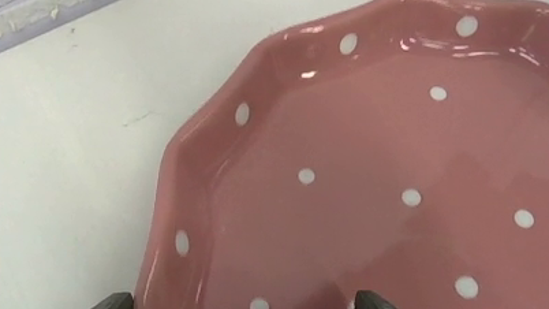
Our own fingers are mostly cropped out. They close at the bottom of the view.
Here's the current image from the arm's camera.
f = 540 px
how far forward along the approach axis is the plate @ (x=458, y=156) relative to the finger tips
0.048 meters in the pointing direction.

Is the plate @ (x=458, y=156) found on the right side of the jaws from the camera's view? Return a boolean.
True

